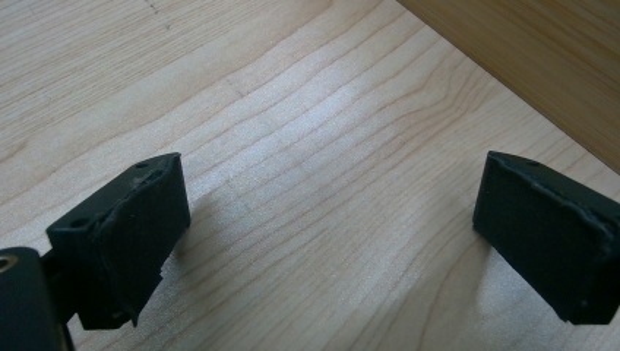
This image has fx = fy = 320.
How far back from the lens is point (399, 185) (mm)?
Point (399, 185) sits about 102mm away.
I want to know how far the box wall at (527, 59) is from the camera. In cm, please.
The camera is 10.5cm from the box wall at (527, 59).
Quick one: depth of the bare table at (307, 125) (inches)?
About 4.3in.
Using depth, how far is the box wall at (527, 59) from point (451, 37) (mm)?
Roughly 29mm in a straight line.
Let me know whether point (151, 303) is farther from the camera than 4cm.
yep
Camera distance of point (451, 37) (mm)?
About 123mm from the camera.
